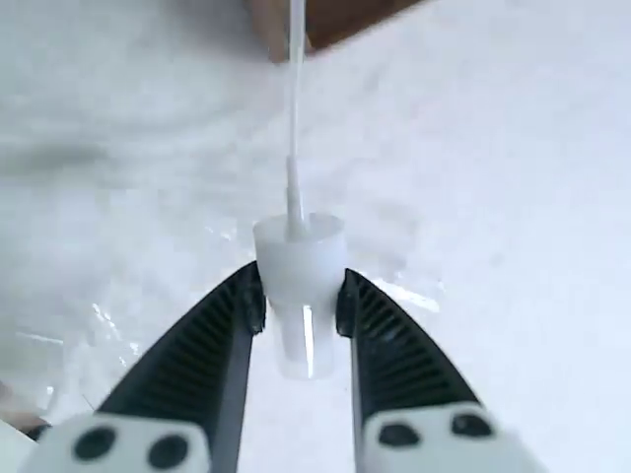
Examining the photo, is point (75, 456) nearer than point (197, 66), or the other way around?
point (75, 456)

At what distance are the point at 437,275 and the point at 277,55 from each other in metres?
0.135

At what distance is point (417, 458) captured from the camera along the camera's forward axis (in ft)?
0.239

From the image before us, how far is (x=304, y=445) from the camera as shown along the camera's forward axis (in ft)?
0.802

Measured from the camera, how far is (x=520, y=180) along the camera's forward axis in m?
0.236

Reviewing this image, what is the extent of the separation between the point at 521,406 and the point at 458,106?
0.598 ft

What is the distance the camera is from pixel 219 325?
10.8 centimetres

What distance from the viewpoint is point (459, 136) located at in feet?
0.733

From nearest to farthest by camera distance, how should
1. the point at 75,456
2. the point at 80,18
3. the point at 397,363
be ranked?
the point at 75,456
the point at 397,363
the point at 80,18

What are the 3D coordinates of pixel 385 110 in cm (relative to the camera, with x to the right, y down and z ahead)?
(2.9, -6.0, 21.3)

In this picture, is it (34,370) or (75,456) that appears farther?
(34,370)

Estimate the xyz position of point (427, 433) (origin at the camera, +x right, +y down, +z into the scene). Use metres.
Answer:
(0.018, 0.034, 0.078)

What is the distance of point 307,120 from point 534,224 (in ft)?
0.449

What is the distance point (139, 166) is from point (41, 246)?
0.180ft

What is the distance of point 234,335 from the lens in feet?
0.343

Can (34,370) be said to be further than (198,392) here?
Yes

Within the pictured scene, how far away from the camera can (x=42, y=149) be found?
0.187 metres

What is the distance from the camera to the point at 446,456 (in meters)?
0.073

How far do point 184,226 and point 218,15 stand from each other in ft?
0.305

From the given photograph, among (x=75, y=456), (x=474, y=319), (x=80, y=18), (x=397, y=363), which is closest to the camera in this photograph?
(x=75, y=456)

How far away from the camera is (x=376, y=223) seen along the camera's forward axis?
224 millimetres

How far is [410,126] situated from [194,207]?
0.361 ft

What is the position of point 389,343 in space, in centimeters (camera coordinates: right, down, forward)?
(1.5, 2.5, 10.4)
